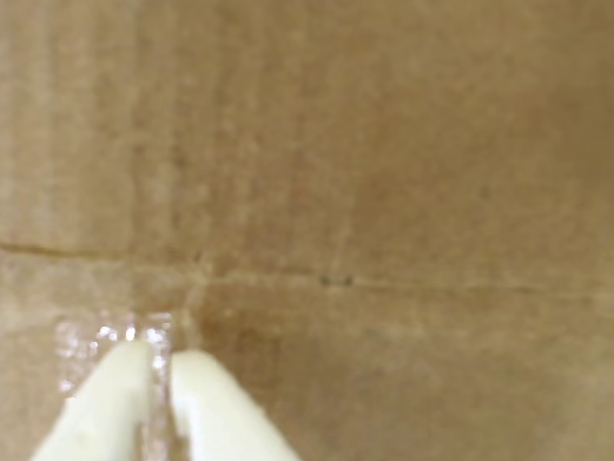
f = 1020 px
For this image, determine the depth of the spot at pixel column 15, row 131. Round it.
3in
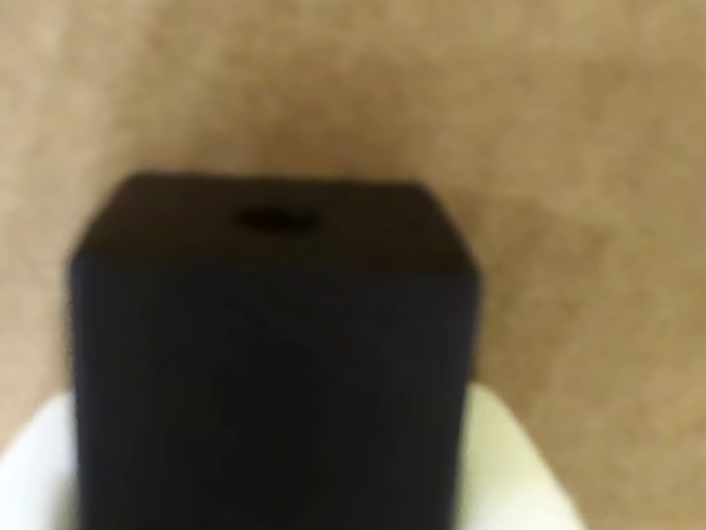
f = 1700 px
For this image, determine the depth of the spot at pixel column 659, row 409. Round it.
4in
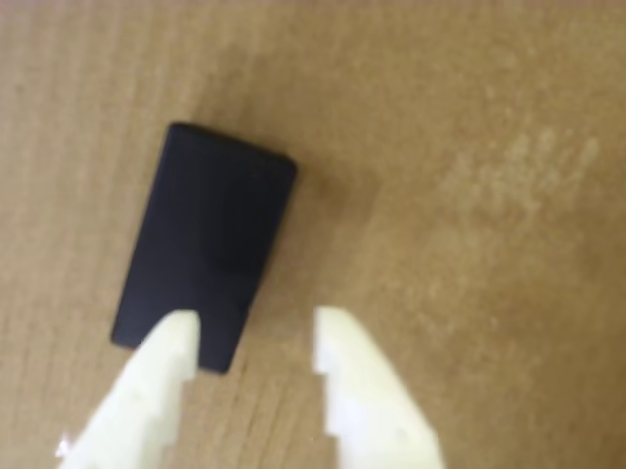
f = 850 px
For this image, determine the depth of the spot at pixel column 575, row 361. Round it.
6in
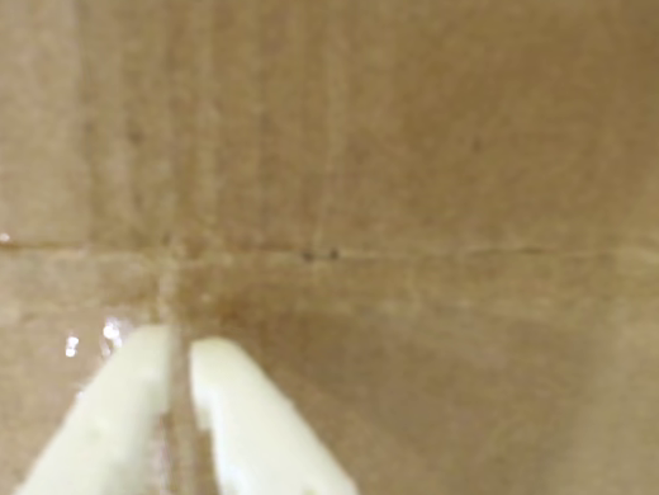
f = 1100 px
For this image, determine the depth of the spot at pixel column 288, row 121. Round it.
3in
